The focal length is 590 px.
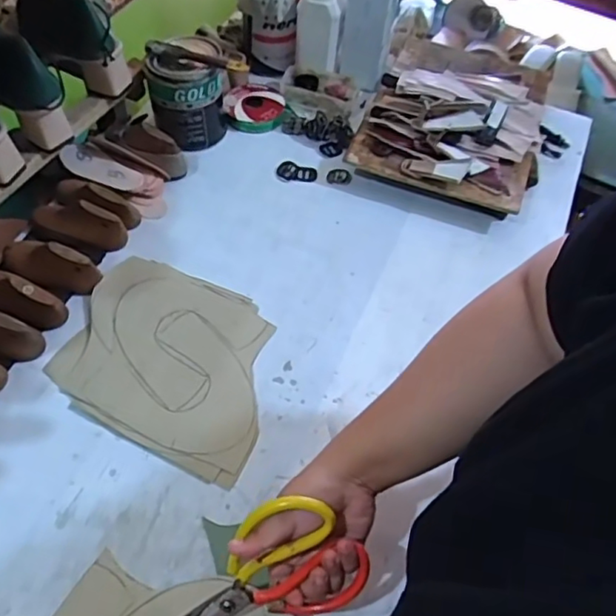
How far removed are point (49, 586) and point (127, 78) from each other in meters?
0.64

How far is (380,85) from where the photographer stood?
3.273ft

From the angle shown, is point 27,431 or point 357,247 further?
point 357,247

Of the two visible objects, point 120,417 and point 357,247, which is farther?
point 357,247

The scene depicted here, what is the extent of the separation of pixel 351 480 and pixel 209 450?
0.20 meters

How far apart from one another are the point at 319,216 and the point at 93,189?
312 mm

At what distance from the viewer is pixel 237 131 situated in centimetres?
94.0

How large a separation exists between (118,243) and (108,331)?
5.34 inches

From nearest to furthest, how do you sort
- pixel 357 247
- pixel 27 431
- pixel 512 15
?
pixel 27 431 < pixel 357 247 < pixel 512 15

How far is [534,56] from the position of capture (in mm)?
1205

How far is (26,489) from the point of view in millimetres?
615

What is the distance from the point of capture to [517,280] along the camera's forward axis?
484mm

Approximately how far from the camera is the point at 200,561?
22.95 inches

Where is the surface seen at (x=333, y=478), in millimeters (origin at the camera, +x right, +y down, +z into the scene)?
(22, 145, 500)

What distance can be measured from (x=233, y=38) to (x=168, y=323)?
22.77 inches

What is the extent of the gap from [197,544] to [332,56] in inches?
29.98

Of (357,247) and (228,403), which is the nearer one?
(228,403)

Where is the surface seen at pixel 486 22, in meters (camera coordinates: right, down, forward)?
(0.413, -0.662, 1.366)

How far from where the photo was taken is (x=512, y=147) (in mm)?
877

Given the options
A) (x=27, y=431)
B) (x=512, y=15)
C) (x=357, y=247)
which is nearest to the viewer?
(x=27, y=431)

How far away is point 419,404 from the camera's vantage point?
497mm

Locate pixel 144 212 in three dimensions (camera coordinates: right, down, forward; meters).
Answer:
(-0.231, -0.135, 0.828)

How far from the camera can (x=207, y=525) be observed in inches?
23.75
